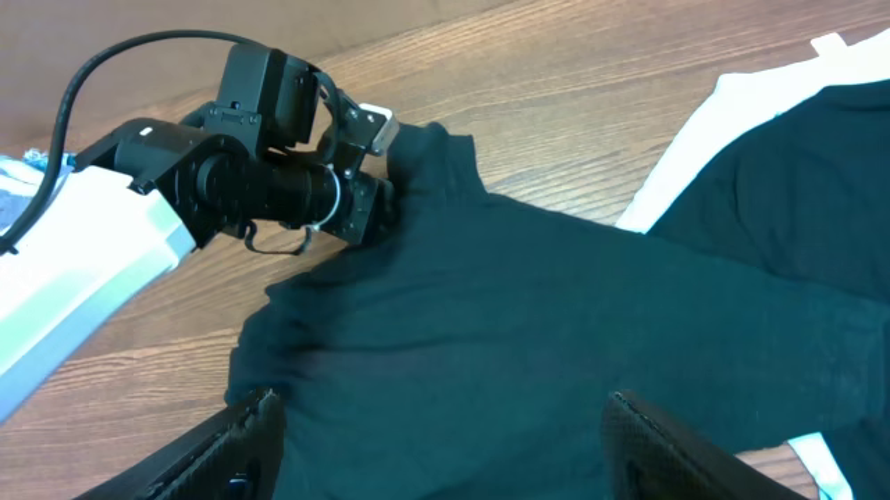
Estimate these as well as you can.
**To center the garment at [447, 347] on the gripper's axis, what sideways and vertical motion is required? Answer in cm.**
0.4 cm to the right and 21.2 cm down

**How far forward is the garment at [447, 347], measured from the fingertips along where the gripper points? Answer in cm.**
30.4 cm

